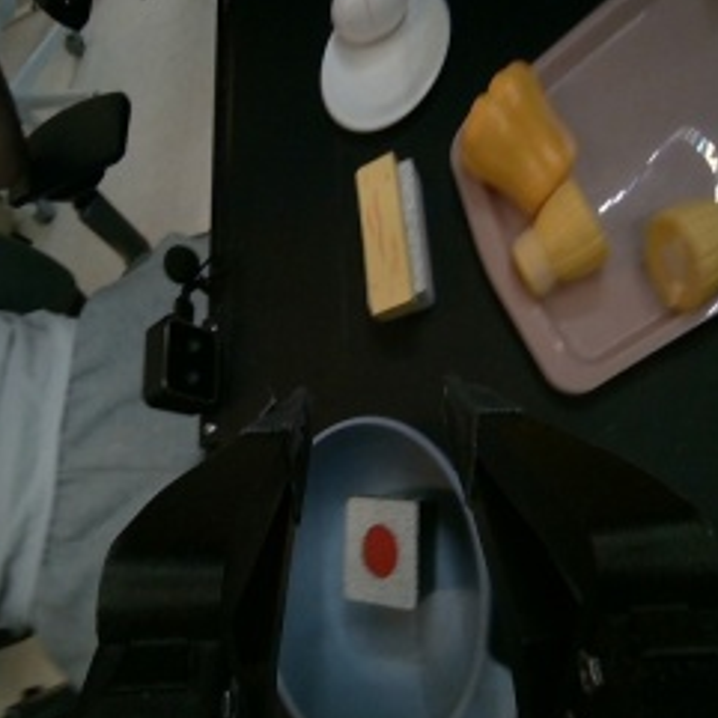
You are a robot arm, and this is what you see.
Locate a pink tray with one point. (x=665, y=195)
How long would a straight line from the spot at (x=543, y=329) to the spot at (x=58, y=84) be? Round it. Tell me briefly. roughly 102 inches
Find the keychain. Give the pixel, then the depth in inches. This image doesn't seem to have a keychain in it.
Point to the light-blue bowl. (x=320, y=612)
Depth of the spot at (x=278, y=585) from the viewer? Round it. Answer in a sentence. The spot at (x=278, y=585) sits about 4 inches away.
Estimate how far from the lens the yellow block is. Round it. Tell me briefly. Around 11 inches.
How much is the distance from the spot at (x=642, y=25) to the white disc at (x=379, y=58)? Round it. Answer in a sentence. My estimate is 7 inches.
